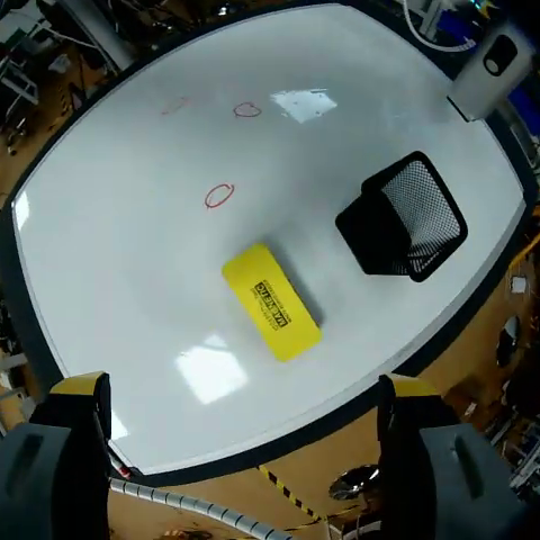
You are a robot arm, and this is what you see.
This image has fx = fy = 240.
Roughly how long would you say the yellow eraser at (254,276) is?

about 4.2 in

What does the yellow eraser at (254,276) measure across?

about 1.8 in

From the camera, how far is the yellow eraser at (254,276)?

about 8.5 in

